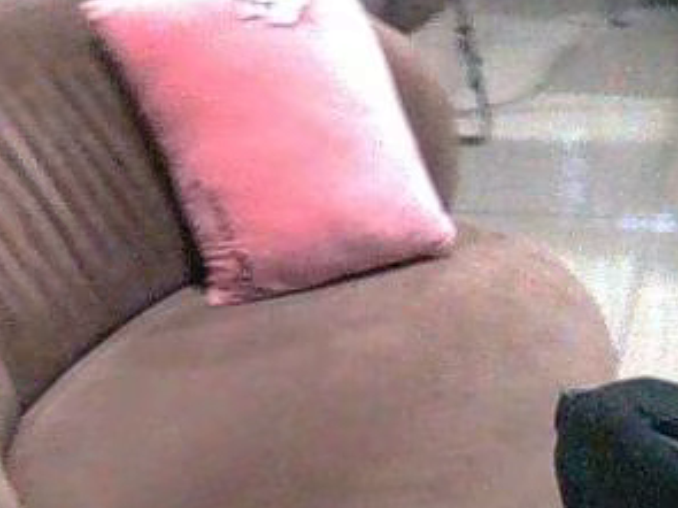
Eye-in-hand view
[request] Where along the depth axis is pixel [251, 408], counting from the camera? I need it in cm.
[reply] 82
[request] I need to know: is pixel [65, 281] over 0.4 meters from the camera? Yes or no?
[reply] yes
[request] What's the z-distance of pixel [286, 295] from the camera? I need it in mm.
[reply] 1017
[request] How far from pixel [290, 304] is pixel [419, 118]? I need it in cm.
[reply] 27
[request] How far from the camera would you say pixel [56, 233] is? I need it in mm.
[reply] 975
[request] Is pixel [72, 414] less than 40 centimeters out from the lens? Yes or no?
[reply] no
